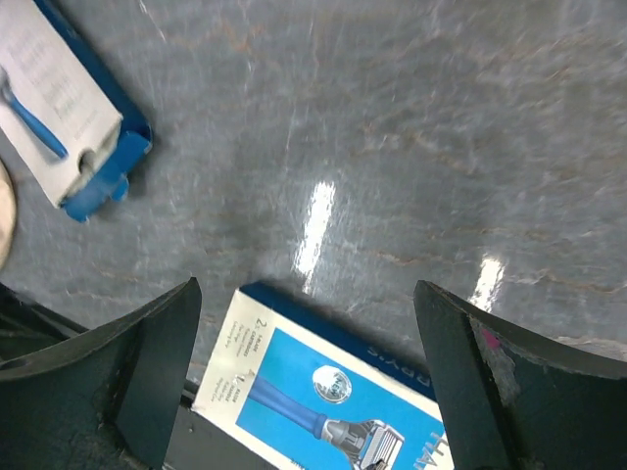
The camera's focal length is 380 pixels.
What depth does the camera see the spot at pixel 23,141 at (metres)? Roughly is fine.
about 0.36 m

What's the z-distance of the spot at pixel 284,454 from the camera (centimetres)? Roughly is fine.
about 29 cm

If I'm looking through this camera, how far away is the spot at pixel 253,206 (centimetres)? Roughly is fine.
about 32 cm

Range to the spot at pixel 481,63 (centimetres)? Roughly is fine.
about 26 cm

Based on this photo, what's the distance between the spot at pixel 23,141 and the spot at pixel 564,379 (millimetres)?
about 445 mm

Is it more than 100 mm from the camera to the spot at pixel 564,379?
no

